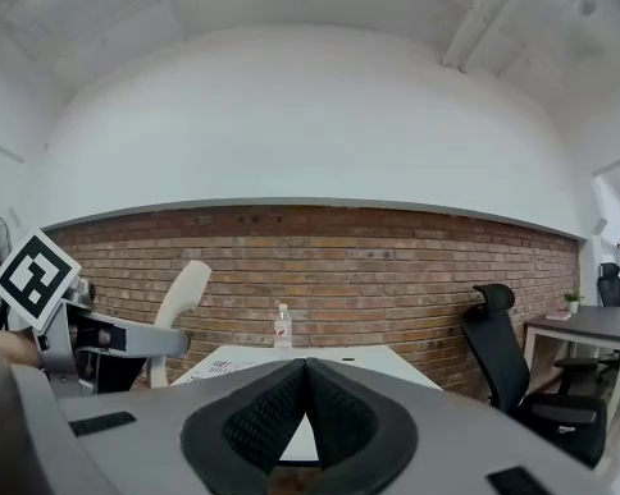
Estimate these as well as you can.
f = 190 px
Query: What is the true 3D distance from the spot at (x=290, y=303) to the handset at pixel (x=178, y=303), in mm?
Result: 731 mm
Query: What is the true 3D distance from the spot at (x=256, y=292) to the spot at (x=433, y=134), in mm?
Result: 1282 mm
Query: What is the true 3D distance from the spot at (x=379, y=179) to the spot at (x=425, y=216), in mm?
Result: 367 mm
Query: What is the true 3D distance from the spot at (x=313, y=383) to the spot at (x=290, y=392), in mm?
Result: 14 mm
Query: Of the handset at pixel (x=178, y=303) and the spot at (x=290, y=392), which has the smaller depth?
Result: the spot at (x=290, y=392)
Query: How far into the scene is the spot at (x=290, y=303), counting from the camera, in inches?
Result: 35 in
